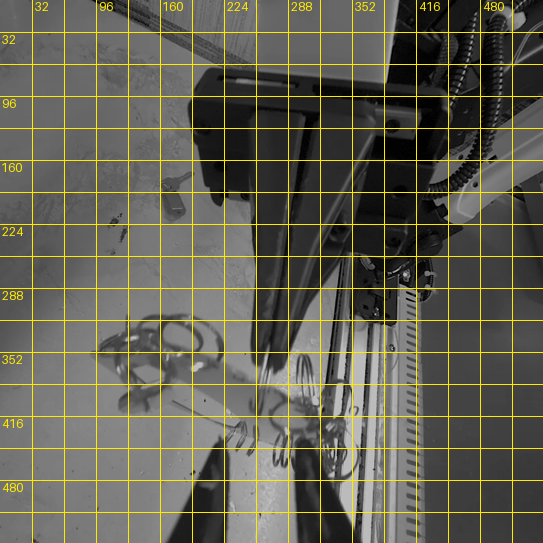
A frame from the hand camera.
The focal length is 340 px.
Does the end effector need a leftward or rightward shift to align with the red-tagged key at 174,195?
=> left
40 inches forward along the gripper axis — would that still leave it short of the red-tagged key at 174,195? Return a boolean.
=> false
